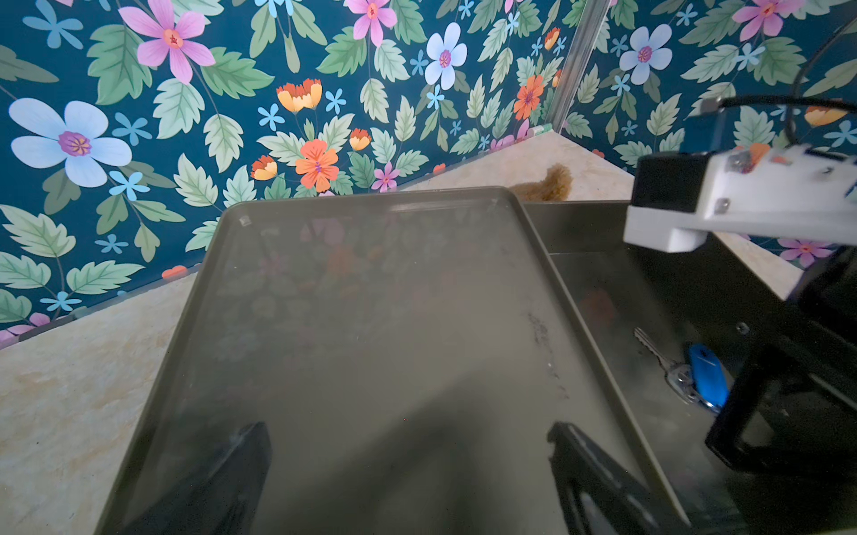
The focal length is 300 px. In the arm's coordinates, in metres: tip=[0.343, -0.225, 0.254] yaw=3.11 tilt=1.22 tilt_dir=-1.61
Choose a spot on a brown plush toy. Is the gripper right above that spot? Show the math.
Brown plush toy: pixel (549, 190)
Where the gripper would land: (413, 462)
Gap right in the image ≈ 0.148 m
Gap up in the image ≈ 0.253 m
Image right, in the arm's axes = (cos(yaw), sin(yaw)) = (cos(3.11), sin(3.11)) = (-1.000, 0.032)
Image up, in the arm's axes = (-sin(yaw), cos(yaw)) = (-0.032, -1.000)
Move = gap right × image right + gap up × image up = 0.148 × (-1.000, 0.032) + 0.253 × (-0.032, -1.000) = (-0.156, -0.248) m
New position = tip + move = (0.343, -0.225) + (-0.156, -0.248) = (0.187, -0.473) m
Length of the move = √((-0.156)² + (-0.248)²) = 0.293 m
Lined up (within 0.02 m)? 0.293 ≥ 0.02, so no
